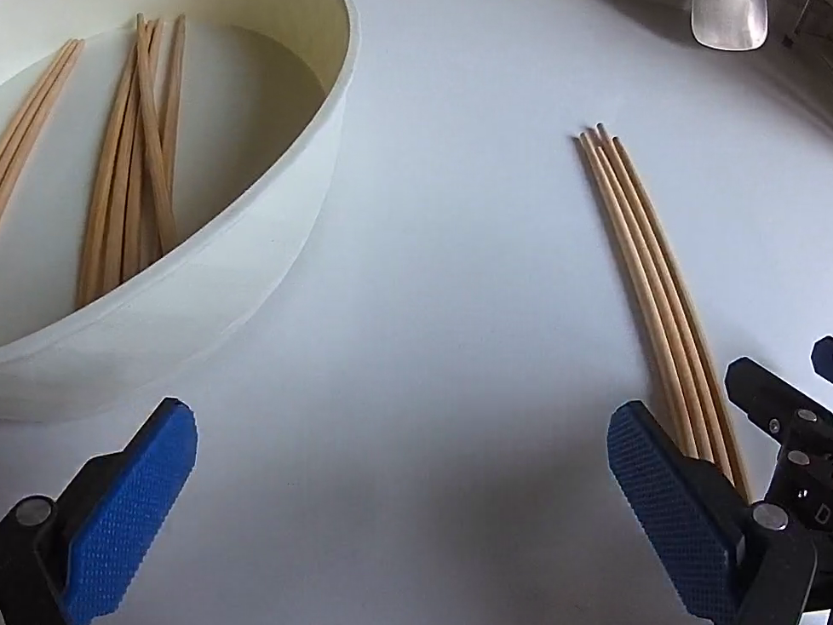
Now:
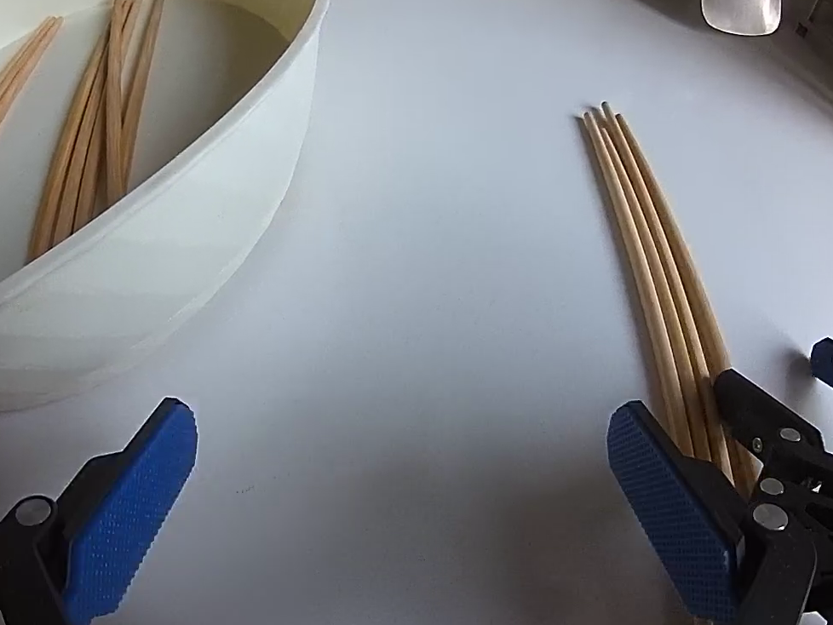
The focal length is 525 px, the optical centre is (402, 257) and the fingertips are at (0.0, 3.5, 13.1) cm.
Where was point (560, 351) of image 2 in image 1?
[568, 355]
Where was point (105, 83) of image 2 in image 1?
[138, 106]
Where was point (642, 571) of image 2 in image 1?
[641, 561]
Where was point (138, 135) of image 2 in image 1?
[176, 158]
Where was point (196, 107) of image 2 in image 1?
[229, 132]
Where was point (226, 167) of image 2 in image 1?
[282, 197]
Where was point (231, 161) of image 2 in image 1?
[286, 192]
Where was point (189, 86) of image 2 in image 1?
[220, 110]
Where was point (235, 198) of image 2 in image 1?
[282, 228]
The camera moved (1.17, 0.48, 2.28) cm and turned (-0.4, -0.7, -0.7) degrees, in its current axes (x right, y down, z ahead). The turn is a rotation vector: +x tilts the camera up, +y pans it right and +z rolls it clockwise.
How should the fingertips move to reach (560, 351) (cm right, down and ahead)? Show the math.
Match in image 1: (568, 355)
Lens distortion: too large to triangulate
Depth by eye ~ 17.8 cm
Right of the camera ~ 5.6 cm
Down from the camera ~ 3.4 cm
From the fingertips = (right, down, depth) - fingertips = (5.6, 3.4, 17.8) - (0.0, 3.5, 13.1) = (5.6, -0.1, 4.7) cm
Between the fingers? no
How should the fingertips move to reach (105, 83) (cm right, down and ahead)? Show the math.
Match in image 1: (138, 106)
Lens distortion: too large to triangulate
Depth by eye ~ 20.9 cm
Right of the camera ~ -14.0 cm
Down from the camera ~ -8.2 cm
From the fingertips = (right, down, depth) - fingertips = (-14.0, -8.2, 20.9) - (0.0, 3.5, 13.1) = (-14.0, -11.7, 7.8) cm
Between the fingers? no
